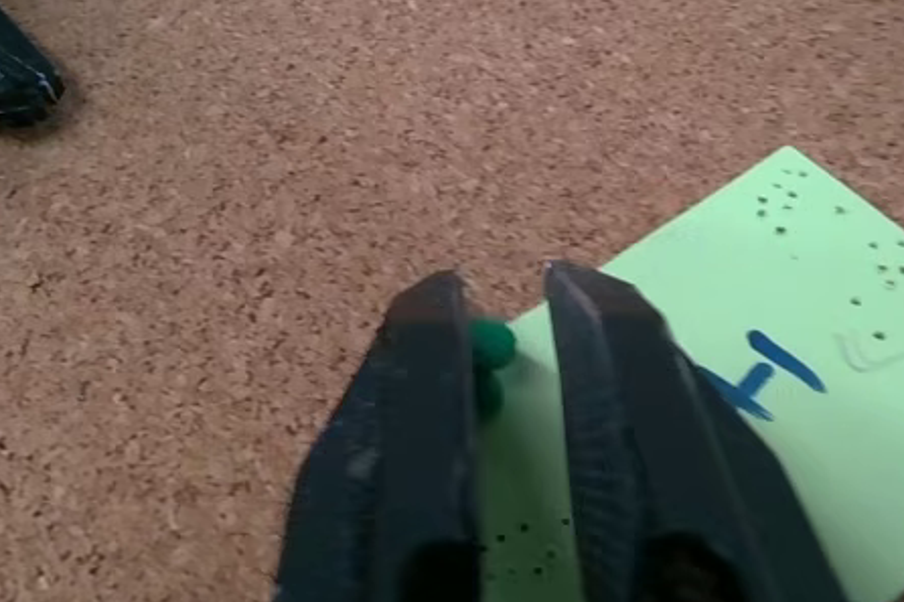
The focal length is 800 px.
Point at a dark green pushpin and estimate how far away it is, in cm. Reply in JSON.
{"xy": [491, 337], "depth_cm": 10.5}
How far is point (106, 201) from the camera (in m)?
0.13
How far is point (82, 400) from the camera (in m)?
0.11
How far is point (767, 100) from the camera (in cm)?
13.0
